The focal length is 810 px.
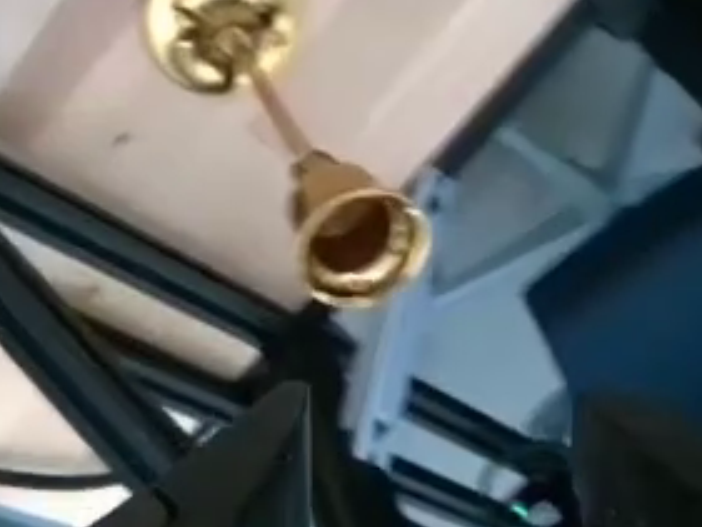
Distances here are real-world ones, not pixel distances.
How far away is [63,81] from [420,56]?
0.164 meters

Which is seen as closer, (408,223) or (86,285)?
(408,223)

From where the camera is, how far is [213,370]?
18.10 inches

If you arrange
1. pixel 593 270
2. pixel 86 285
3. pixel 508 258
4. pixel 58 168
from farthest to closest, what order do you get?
pixel 508 258 → pixel 593 270 → pixel 86 285 → pixel 58 168

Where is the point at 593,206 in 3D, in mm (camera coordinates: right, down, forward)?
(368, -87, 1226)

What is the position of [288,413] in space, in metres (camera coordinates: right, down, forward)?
(-0.007, 0.018, 0.095)

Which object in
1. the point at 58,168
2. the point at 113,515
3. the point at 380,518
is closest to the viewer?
the point at 113,515

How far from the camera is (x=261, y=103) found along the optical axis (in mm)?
379

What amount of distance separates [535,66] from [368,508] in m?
0.233

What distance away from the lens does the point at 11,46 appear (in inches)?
13.17

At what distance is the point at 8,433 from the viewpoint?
1.442ft

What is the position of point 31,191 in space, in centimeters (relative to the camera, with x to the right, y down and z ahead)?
(-14.2, -3.2, 36.0)

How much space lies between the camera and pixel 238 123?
15.05 inches

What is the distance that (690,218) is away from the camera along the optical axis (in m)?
1.044

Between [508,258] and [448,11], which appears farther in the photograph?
[508,258]

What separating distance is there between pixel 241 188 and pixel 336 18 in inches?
3.73

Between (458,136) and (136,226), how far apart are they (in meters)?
0.170

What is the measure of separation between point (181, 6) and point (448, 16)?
12.5cm

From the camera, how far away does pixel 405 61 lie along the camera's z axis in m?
0.388

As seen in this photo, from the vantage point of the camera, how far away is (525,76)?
41.1cm

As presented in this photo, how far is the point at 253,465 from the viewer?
0.079 m

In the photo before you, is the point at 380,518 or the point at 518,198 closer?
the point at 380,518

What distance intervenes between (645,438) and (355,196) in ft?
0.391
